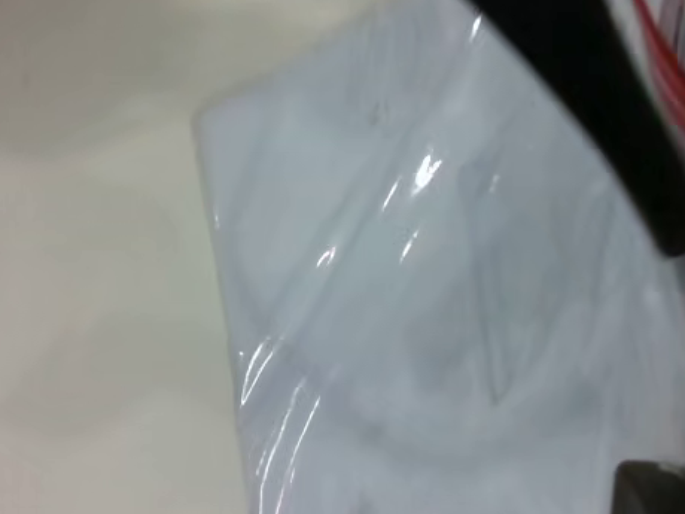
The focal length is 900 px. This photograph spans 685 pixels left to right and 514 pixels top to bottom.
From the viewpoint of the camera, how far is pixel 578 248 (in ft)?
1.015

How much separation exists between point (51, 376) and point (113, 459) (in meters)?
0.052

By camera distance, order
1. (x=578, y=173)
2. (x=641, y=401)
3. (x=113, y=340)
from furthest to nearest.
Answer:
(x=113, y=340) → (x=578, y=173) → (x=641, y=401)

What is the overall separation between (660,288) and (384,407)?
0.325 feet

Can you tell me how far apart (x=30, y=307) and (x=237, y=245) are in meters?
0.099

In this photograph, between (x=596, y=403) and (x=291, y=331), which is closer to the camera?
(x=596, y=403)

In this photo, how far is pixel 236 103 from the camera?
1.326ft

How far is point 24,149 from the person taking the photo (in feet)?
1.445

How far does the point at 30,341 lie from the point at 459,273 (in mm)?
187

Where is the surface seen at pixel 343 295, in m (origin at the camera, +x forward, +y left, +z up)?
(0.339, 0.000, -0.015)

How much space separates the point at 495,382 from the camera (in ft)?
0.992

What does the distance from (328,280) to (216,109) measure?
11.0cm

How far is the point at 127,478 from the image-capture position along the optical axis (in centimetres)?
33.7

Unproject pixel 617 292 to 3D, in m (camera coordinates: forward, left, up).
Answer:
(0.298, -0.090, -0.012)

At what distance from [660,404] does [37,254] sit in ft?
0.886

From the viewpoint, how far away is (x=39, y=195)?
1.386ft

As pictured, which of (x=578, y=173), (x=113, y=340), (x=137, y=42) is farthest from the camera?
(x=137, y=42)

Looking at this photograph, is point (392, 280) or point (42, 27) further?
point (42, 27)

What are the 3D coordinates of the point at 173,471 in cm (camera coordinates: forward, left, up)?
(33.1, 6.2, -7.9)

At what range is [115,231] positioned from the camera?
1.298 feet

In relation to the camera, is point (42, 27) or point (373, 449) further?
point (42, 27)

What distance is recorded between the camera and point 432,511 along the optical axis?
292 mm

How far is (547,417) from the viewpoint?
0.290 meters
